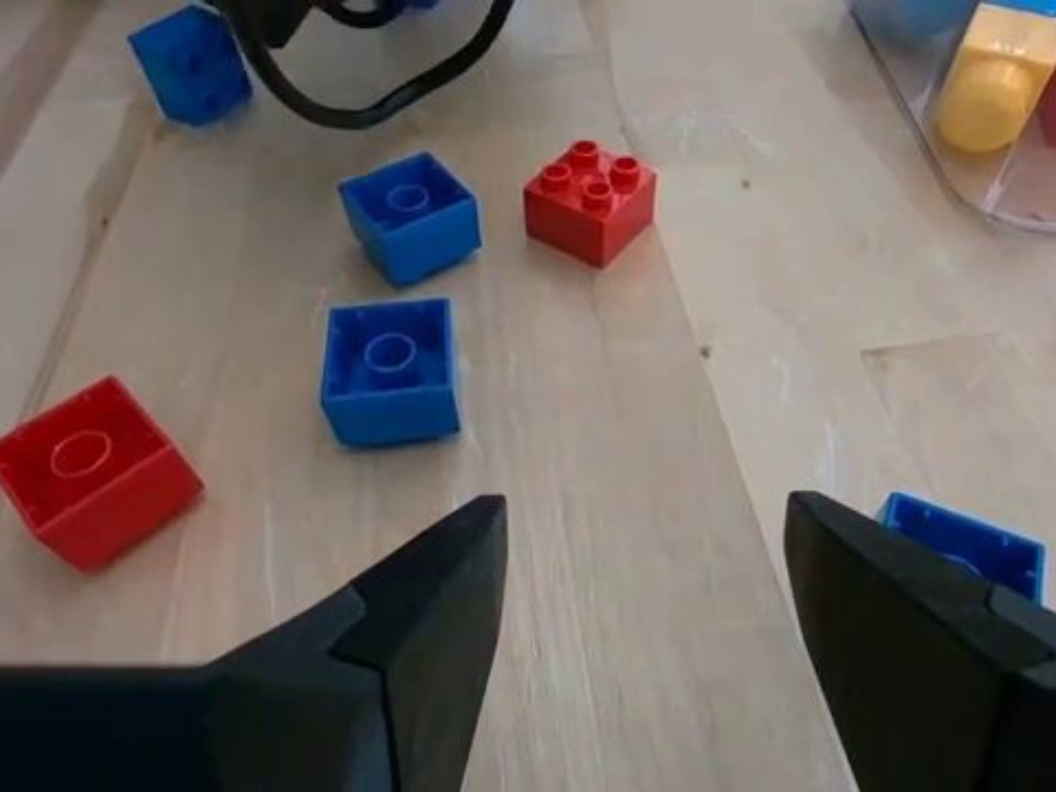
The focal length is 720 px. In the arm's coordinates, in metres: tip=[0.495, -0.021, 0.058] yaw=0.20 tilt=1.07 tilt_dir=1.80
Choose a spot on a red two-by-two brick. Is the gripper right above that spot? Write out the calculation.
Red two-by-two brick: pixel (588, 199)
Spot straight below the gripper: (642, 664)
Gap right in the picture ≈ -0.011 m
Gap up in the picture ≈ 0.134 m
Picture right, in the arm's axes = (cos(yaw), sin(yaw)) = (cos(0.20), sin(0.20)) = (0.980, 0.199)
Picture up, in the arm's axes = (-sin(yaw), cos(yaw)) = (-0.199, 0.980)
Move = gap right * picture right + gap up * picture up = -0.011 * (0.980, 0.199) + 0.134 * (-0.199, 0.980) = (-0.037, 0.129) m
Target = tip + move = (0.495, -0.021) + (-0.037, 0.129) = (0.458, 0.108) m
Length of the move = sqrt((-0.037)^2 + 0.129^2) = 0.134 m
Lined up (within 0.02 m)? 0.134 >= 0.02, so no
